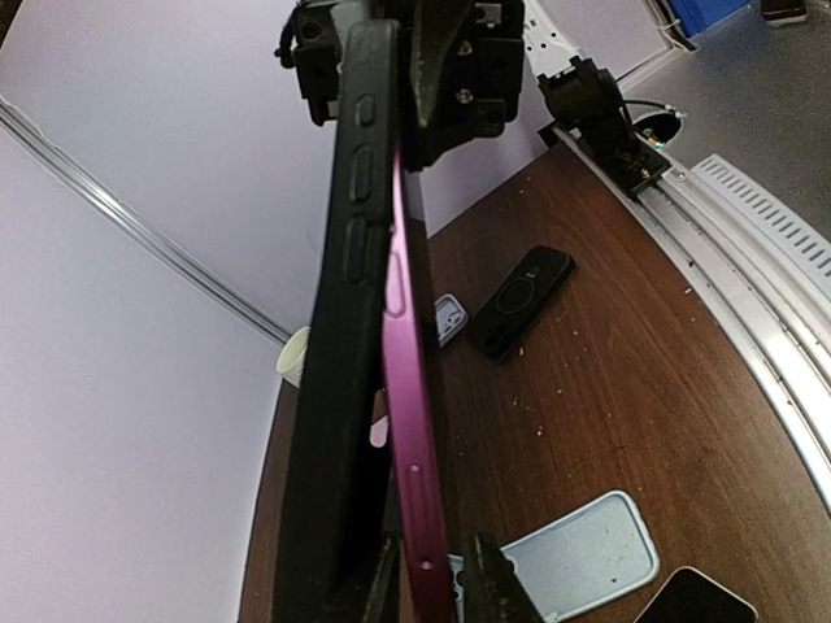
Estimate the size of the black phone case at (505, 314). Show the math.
Actual size ≈ 15.1 cm
Endpoints: (476, 350), (560, 251)
Apparent size = √((560 - 476)² + (350 - 251)²) = 130 px
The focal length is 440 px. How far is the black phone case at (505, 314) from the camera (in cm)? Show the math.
Distance = focal length × actual size / apparent size = 440 × 15.1 / 130 = 51.1 cm
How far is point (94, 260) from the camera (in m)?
0.671
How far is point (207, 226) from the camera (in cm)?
80.9
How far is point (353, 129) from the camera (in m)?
0.082
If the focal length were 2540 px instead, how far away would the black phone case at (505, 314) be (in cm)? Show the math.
Distance = focal length × actual size / apparent size = 2540 × 15.1 / 130 = 295.0 cm
